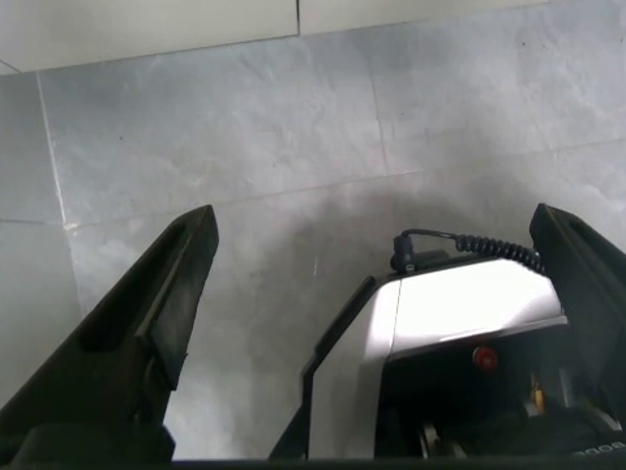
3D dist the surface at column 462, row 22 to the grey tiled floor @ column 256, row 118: 16 inches
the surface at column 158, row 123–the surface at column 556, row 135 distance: 28 inches
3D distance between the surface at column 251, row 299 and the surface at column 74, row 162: 14 inches
